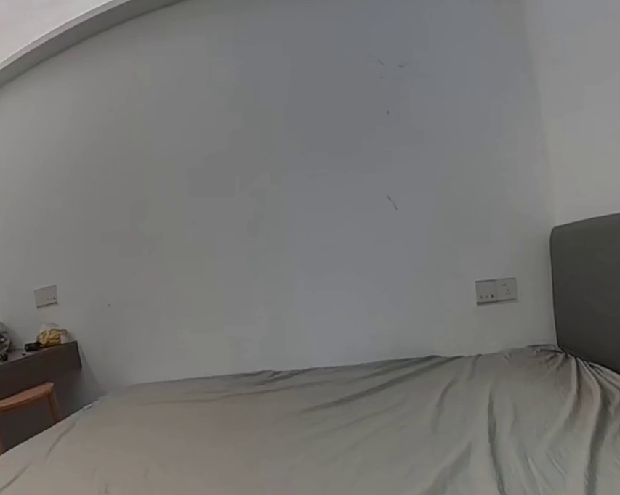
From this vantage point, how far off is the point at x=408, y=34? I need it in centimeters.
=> Looks like 168.3 centimeters.
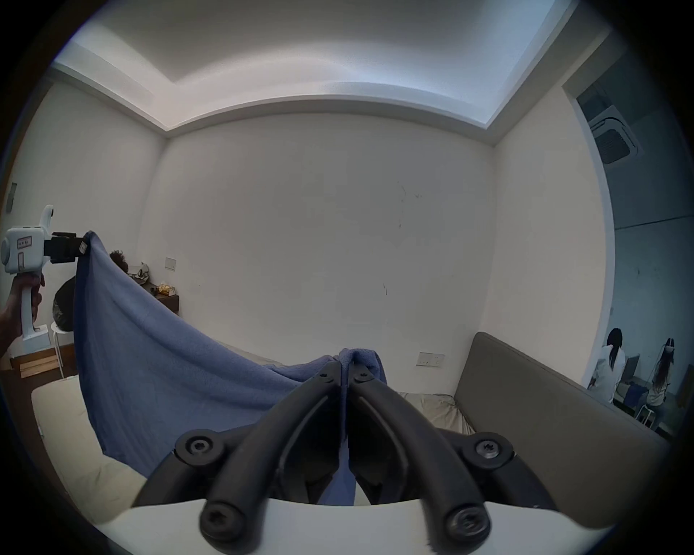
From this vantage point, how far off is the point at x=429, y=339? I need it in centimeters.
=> Looks like 118.0 centimeters.
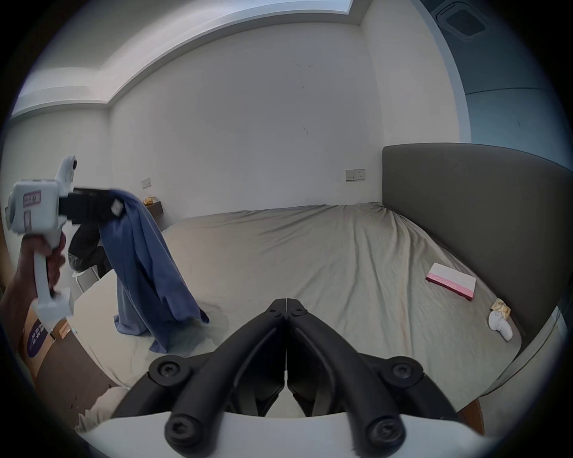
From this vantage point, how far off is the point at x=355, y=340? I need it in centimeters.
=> Looks like 34.1 centimeters.
